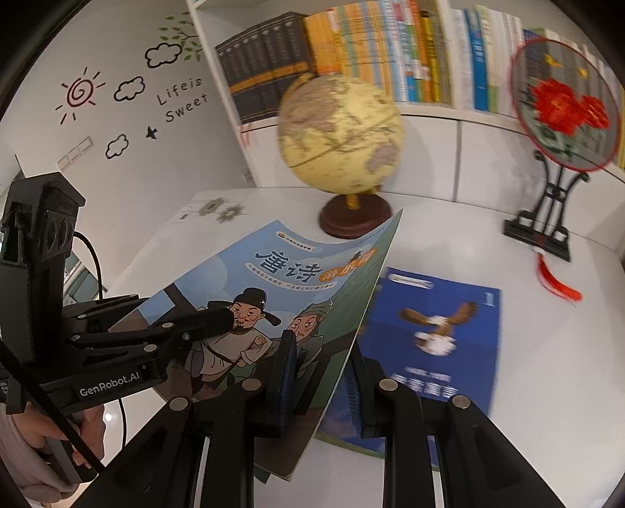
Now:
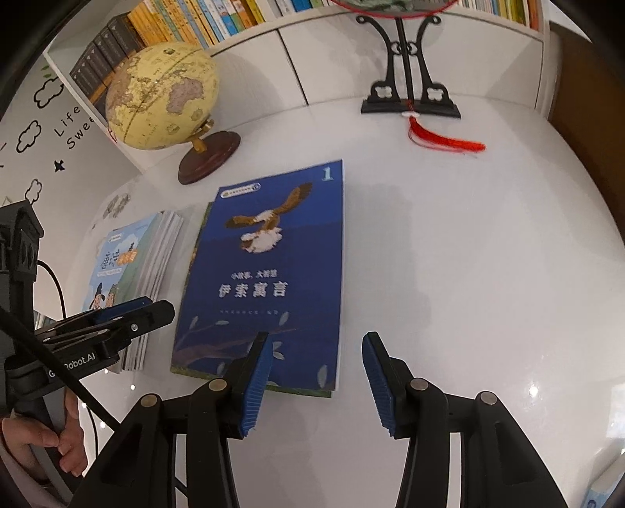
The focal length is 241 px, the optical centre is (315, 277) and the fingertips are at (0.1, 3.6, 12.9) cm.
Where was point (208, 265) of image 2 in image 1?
[378, 347]
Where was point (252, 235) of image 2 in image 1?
[427, 336]
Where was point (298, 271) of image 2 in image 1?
[463, 382]
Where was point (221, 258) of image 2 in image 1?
[392, 345]
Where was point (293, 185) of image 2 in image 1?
[460, 298]
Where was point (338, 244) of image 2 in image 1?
[493, 367]
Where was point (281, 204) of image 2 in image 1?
[452, 314]
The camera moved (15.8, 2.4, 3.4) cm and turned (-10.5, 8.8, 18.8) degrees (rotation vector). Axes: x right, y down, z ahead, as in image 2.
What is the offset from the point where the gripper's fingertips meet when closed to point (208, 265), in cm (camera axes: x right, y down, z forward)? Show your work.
Match in image 1: (378, 347)
Lens distortion: too large to triangulate
Depth by eye: about 23.6 cm
Right of the camera: about -11.3 cm
Down from the camera: about -1.3 cm
From the fingertips = (right, down, depth) - fingertips = (-11.3, -1.3, 23.6) - (0.1, 3.6, 12.9) = (-11.4, -4.9, 10.7) cm
Between the fingers? no
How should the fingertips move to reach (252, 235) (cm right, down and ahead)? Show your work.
Match in image 1: (427, 336)
Lens distortion: too large to triangulate
Depth by eye: about 23.5 cm
Right of the camera: about -6.4 cm
Down from the camera: about -4.2 cm
From the fingertips = (right, down, depth) - fingertips = (-6.4, -4.2, 23.5) - (0.1, 3.6, 12.9) = (-6.5, -7.8, 10.6) cm
Between the fingers? no
